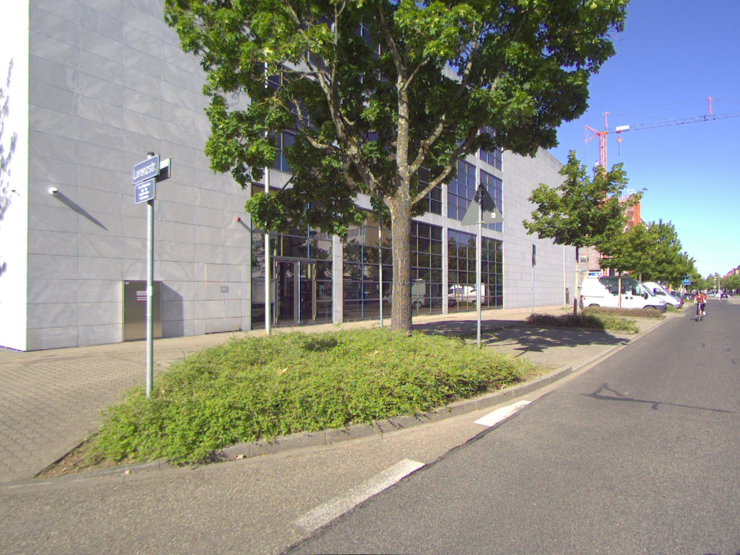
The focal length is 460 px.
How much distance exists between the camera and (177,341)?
11.9 m

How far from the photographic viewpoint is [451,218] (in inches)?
1176

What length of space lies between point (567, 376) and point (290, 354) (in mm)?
5169

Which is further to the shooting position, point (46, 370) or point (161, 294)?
point (161, 294)

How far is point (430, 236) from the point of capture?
2786cm

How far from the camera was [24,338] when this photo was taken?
35.9 ft

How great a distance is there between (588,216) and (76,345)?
18243mm

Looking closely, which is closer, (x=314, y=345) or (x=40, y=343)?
(x=314, y=345)

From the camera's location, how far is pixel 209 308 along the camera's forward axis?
15215 mm

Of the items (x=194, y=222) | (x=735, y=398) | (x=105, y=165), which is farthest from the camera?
(x=194, y=222)

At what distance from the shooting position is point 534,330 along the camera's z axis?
56.0 ft

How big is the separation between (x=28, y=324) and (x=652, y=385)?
13.5 m

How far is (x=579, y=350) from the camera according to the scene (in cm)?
1188

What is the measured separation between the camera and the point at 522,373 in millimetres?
8017

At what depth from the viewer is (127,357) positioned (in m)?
8.77

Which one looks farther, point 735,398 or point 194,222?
point 194,222

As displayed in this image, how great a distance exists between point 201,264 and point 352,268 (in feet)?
178

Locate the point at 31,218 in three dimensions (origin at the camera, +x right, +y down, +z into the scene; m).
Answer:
(-8.41, -1.42, 11.12)

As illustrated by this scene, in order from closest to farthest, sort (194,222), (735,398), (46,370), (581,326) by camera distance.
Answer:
1. (735,398)
2. (46,370)
3. (194,222)
4. (581,326)

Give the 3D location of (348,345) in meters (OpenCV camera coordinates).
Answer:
(-0.34, 1.04, 7.21)

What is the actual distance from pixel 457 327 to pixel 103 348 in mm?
11664

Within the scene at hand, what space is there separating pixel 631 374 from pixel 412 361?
4.73 metres

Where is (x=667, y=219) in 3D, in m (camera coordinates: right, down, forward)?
(28.95, -5.40, 45.09)
